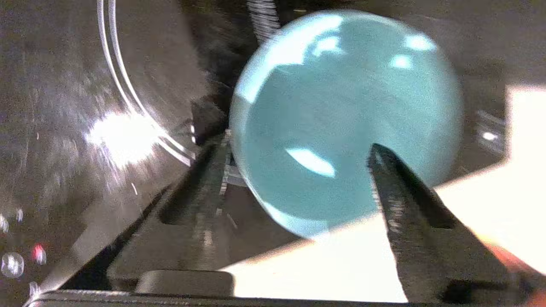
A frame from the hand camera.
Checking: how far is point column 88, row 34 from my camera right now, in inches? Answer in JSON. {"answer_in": 6.6}
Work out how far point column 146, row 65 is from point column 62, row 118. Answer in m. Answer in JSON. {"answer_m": 0.068}
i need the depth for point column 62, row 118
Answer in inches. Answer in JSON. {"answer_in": 7.3}
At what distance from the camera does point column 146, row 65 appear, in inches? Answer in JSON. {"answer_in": 7.1}
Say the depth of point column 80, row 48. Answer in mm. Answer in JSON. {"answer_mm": 171}
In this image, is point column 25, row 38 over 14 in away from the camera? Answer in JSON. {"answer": false}
